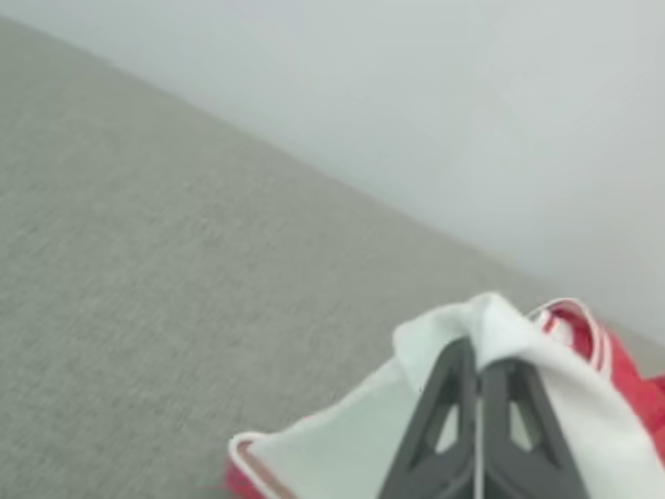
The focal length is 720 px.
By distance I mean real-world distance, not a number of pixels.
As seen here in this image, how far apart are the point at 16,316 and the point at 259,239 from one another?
0.112 m

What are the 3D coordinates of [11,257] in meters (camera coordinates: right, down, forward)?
(-0.111, 0.004, 0.275)

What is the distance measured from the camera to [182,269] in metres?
0.298

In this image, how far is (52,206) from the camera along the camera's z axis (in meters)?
0.307

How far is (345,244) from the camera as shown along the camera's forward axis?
36.1cm

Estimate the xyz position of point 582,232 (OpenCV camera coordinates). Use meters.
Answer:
(0.204, -0.016, 0.563)

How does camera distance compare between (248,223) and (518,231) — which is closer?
(248,223)

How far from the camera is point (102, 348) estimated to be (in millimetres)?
251

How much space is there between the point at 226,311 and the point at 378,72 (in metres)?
0.315

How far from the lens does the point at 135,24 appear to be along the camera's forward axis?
578 millimetres

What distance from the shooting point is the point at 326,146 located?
0.584m

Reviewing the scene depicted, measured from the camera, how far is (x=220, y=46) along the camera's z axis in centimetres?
57.0

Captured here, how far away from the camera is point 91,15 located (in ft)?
1.915

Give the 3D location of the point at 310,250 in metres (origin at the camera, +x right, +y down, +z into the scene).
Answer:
(-0.009, 0.001, 0.346)

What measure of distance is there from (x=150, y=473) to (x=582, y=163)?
0.428 metres

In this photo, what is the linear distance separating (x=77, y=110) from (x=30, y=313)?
0.154 metres

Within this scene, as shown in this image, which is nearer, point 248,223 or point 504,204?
point 248,223

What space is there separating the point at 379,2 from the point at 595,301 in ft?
0.965

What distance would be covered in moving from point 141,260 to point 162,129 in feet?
0.393

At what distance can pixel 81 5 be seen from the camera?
0.582 m
